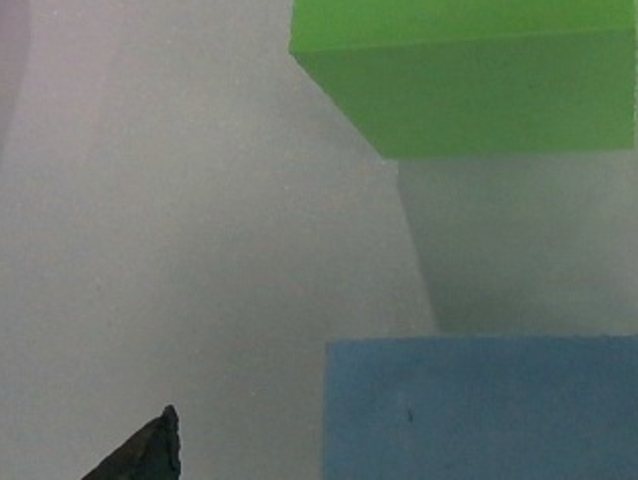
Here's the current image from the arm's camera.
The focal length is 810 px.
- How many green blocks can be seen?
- Just one
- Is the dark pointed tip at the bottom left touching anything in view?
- No, the visible dark tip does not appear to be holding or touching any object.
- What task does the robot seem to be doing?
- Handling or stacking colored blocks
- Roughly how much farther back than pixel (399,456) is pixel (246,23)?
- 0.115 meters
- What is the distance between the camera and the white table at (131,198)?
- 0.233 meters
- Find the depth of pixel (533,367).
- 0.114 meters
